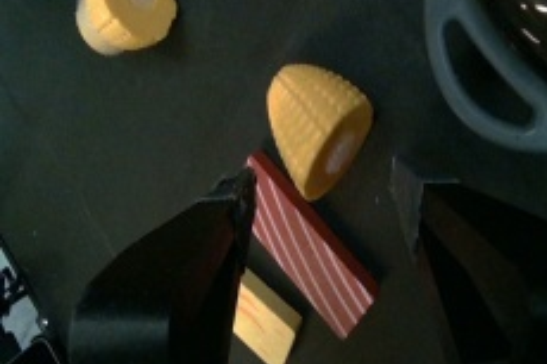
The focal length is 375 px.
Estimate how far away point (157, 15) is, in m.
0.188
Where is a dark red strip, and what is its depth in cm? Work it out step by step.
Location: (317, 246)
Edges: (276, 263), (324, 224)
Apparent size = sqrt((324 - 276)**2 + (263 - 224)**2) = 62 px
Real size ~ 2.8 cm
Distance from the camera = focal length * real size / apparent size = 375 * 2.8 / 62 = 16.9 cm
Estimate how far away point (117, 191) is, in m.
0.242
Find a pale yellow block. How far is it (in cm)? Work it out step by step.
Location: (267, 322)
Edges: (242, 343), (283, 299)
Apparent size = sqrt((283 - 242)**2 + (343 - 299)**2) = 60 px
Real size ~ 3.0 cm
Distance from the camera = focal length * real size / apparent size = 375 * 3.0 / 60 = 18.8 cm
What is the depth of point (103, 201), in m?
0.250
